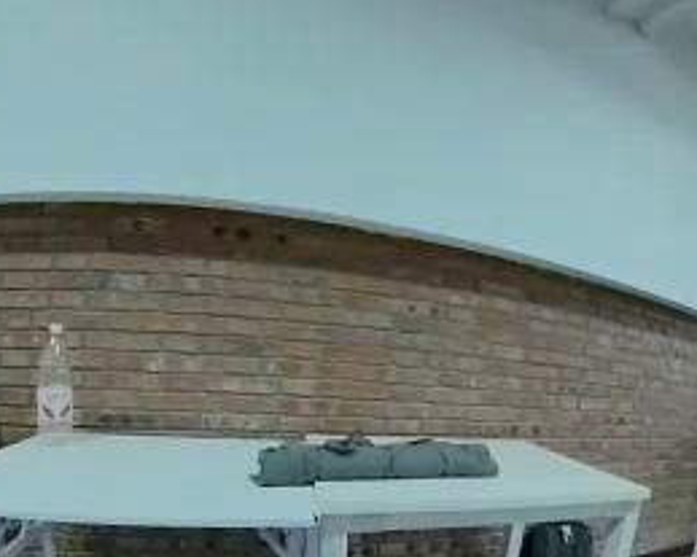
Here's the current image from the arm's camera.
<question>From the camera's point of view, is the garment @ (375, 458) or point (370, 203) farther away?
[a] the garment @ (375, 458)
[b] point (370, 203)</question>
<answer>b</answer>
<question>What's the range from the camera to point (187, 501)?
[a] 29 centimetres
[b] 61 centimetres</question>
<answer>b</answer>
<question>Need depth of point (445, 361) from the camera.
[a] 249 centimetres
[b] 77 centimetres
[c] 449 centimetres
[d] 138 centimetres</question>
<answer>d</answer>
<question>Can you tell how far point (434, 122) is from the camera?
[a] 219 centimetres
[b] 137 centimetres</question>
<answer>b</answer>
